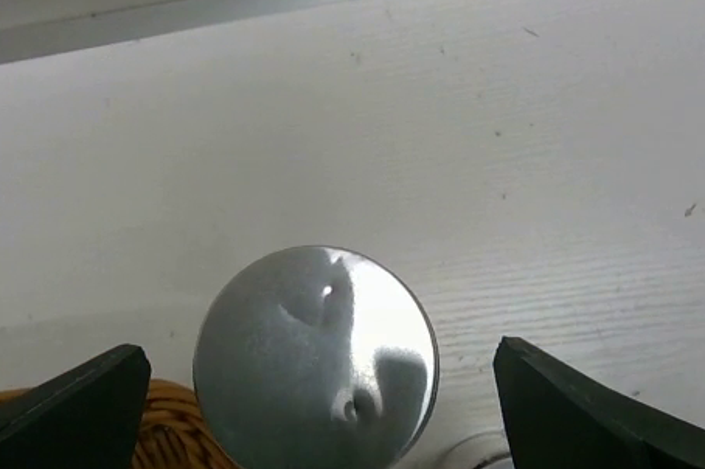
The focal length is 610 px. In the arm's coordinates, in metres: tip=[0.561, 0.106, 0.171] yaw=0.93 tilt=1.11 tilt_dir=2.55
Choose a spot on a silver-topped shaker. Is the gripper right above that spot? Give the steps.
Silver-topped shaker: at (314, 396)
Spot straight below the gripper: (319, 356)
Gap right in the picture ≈ 0.000 m
Gap up in the picture ≈ -0.010 m
Picture right, in the arm's axes = (cos(yaw), sin(yaw)) = (cos(0.93), sin(0.93)) = (0.598, 0.802)
Picture up, in the arm's axes = (-sin(yaw), cos(yaw)) = (-0.802, 0.598)
Move = gap right × picture right + gap up × picture up = 0.000 × (0.598, 0.802) + (-0.010) × (-0.802, 0.598) = (0.008, -0.006) m
Goal = tip + move = (0.561, 0.106) + (0.008, -0.006) = (0.569, 0.100) m
Length of the move = √(0.008² + (-0.006)²) = 0.010 m
Lined up (within 0.02 m)? 0.010 < 0.02, so yes
